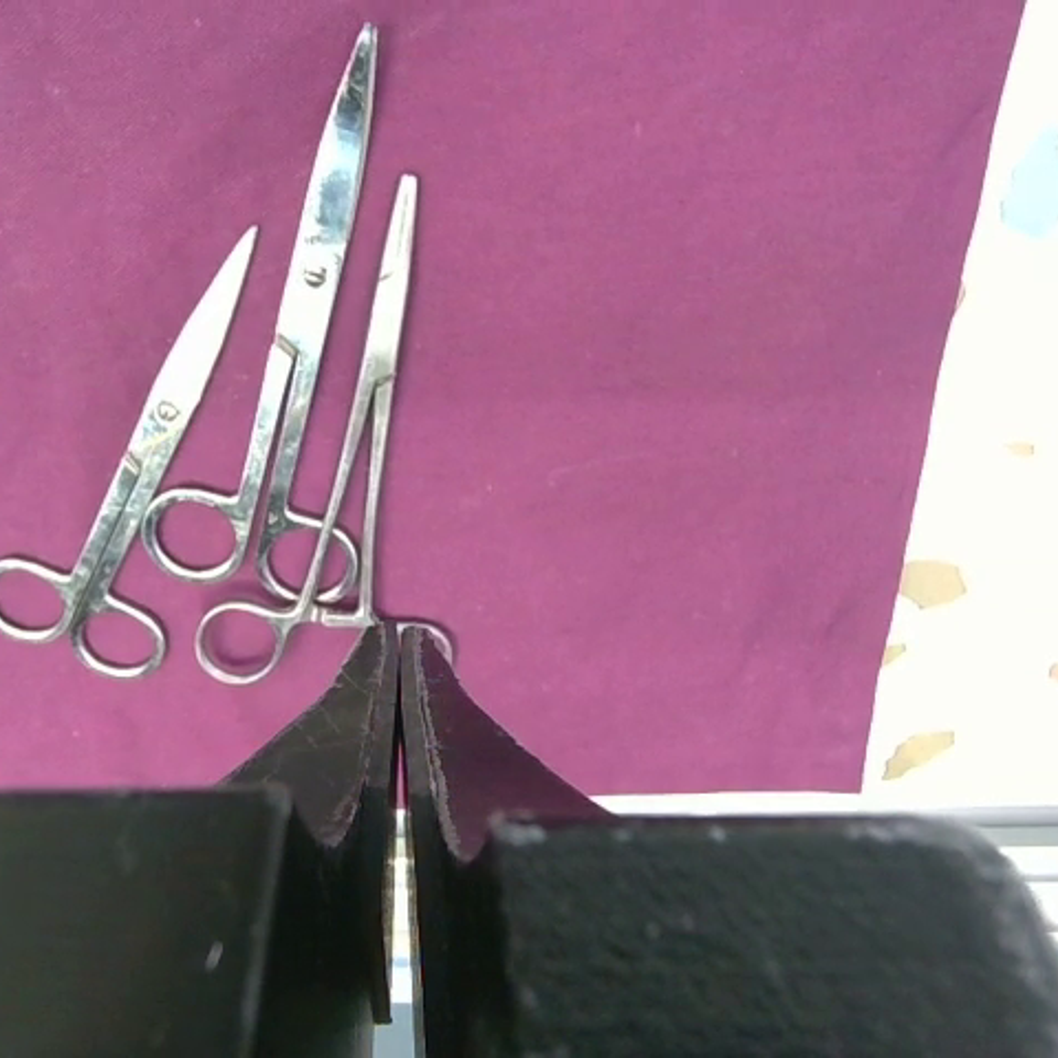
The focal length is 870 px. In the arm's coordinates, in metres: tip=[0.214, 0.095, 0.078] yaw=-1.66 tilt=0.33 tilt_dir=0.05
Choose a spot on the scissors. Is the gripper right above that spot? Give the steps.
Scissors: pixel (84, 585)
Going straight down, the gripper lands at: (415, 464)
Gap right in the image ≈ -0.089 m
Gap up in the image ≈ -0.039 m
Image right, in the arm's axes = (cos(yaw), sin(yaw)) = (cos(-1.66), sin(-1.66)) = (-0.089, -0.996)
Image up, in the arm's axes = (-sin(yaw), cos(yaw)) = (0.996, -0.089)
Move = gap right * image right + gap up * image up = -0.089 * (-0.089, -0.996) + (-0.039) * (0.996, -0.089) = (-0.031, 0.092) m
New position = tip + move = (0.214, 0.095) + (-0.031, 0.092) = (0.183, 0.187) m
Length of the move = sqrt((-0.031)^2 + 0.092^2) = 0.097 m
Lined up (within 0.02 m)? 0.097 >= 0.02, so no
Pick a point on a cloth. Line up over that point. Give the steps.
Cloth: pixel (695, 210)
Going straight down, the gripper lands at: (415, 464)
Gap right in the image ≈ 0.056 m
Gap up in the image ≈ 0.059 m
Image right, in the arm's axes = (cos(yaw), sin(yaw)) = (cos(-1.66), sin(-1.66)) = (-0.089, -0.996)
Image up, in the arm's axes = (-sin(yaw), cos(yaw)) = (0.996, -0.089)
Move = gap right * image right + gap up * image up = 0.056 * (-0.089, -0.996) + 0.059 * (0.996, -0.089) = (0.054, -0.061) m
New position = tip + move = (0.214, 0.095) + (0.054, -0.061) = (0.268, 0.034) m
Length of the move = sqrt(0.054^2 + (-0.061)^2) = 0.081 m
Lined up to begin with (within 0.02 m)? 0.081 >= 0.02, so no
